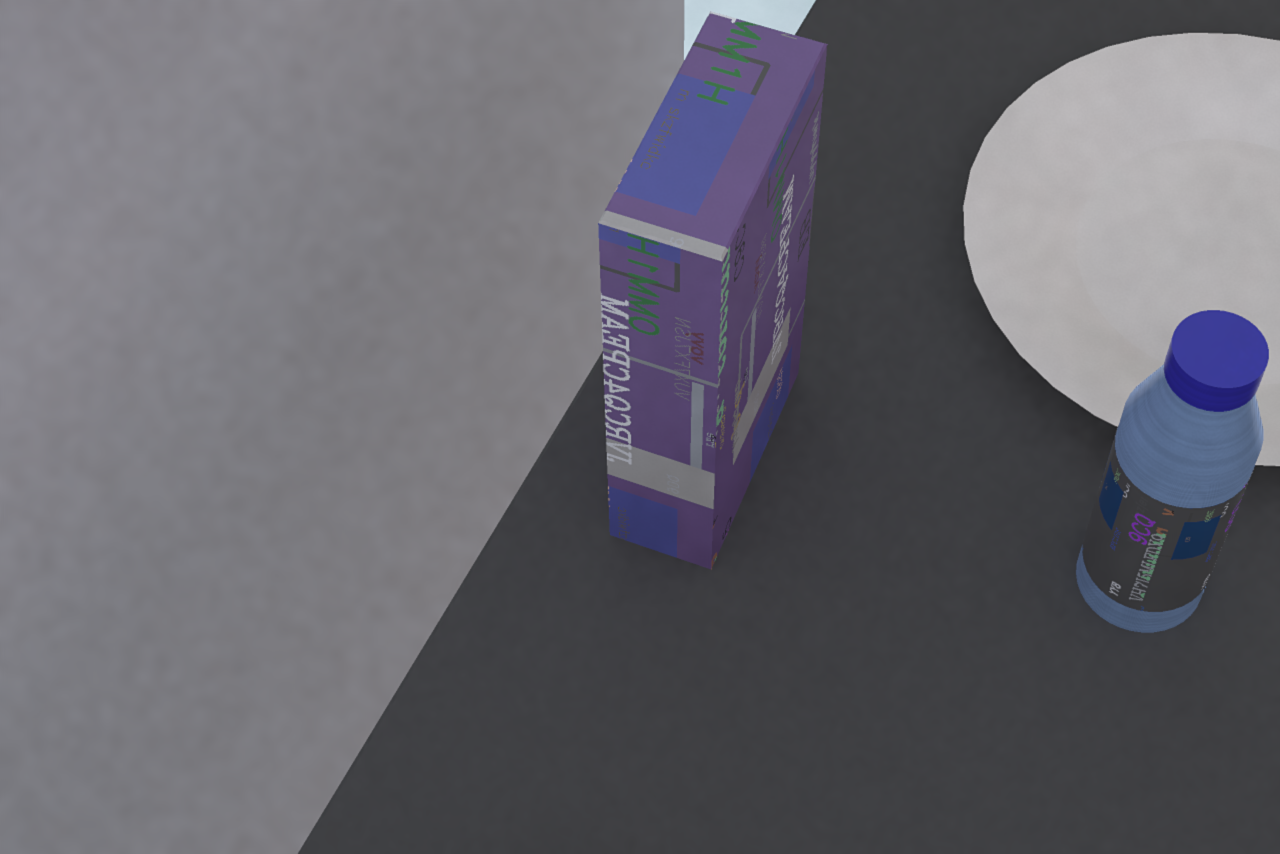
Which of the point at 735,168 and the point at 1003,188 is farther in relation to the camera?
the point at 1003,188

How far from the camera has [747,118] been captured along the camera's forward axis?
27.21 inches

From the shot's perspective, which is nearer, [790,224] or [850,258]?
[790,224]

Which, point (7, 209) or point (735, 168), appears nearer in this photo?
point (735, 168)

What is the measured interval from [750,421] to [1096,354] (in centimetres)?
14.9

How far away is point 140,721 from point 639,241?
1.953ft

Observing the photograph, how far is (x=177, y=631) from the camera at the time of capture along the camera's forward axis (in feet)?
3.816

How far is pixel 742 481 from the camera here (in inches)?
32.10

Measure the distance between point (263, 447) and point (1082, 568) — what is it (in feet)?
1.717

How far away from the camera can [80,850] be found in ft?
3.778

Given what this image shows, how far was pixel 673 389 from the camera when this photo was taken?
726 millimetres

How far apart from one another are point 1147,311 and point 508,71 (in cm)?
54.0

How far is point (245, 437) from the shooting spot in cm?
115.3

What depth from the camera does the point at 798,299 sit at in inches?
31.79

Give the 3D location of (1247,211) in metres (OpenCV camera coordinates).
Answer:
(0.245, -0.087, 0.898)

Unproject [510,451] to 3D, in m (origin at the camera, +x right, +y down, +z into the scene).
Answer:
(-0.092, 0.017, 1.575)

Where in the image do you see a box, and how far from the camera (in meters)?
[708,284], 0.673 meters

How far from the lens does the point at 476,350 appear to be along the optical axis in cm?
143.2
